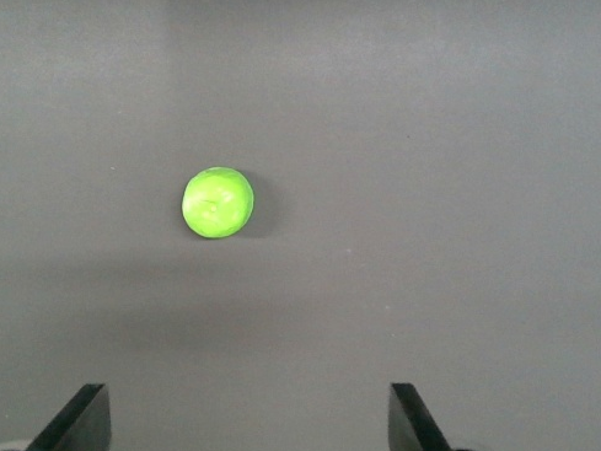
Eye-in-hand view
<question>What distance is the point at 347,176 from the camera at? I need it in cm. Answer in a sentence.</question>
<answer>It's 55.3 cm away.</answer>
<question>the depth at the point at 261,316? I need it in cm. Tell me briefly.</question>
<answer>Roughly 58.8 cm from the viewpoint.</answer>
<question>Let me know the depth of the apple at 219,202. I need it in cm. Tell me briefly.</question>
<answer>48.8 cm.</answer>
<question>Guess how far the point at 194,235 is from the lens. I need it in cm. Answer in a sentence.</question>
<answer>That's 56.2 cm.</answer>
